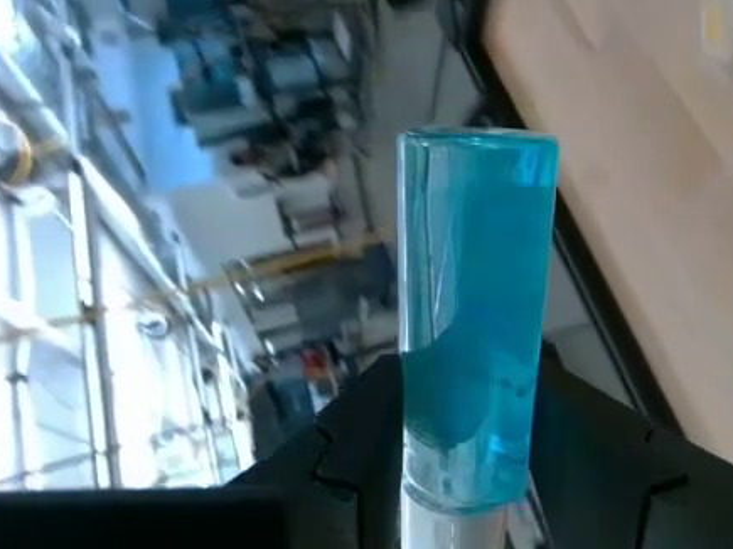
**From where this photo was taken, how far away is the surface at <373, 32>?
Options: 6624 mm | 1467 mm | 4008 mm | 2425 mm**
4008 mm

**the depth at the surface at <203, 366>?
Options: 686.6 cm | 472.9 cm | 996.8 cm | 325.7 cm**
472.9 cm

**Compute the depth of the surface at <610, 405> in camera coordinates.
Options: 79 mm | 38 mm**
79 mm

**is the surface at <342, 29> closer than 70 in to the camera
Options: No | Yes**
No

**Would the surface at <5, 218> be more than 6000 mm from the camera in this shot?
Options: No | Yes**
No

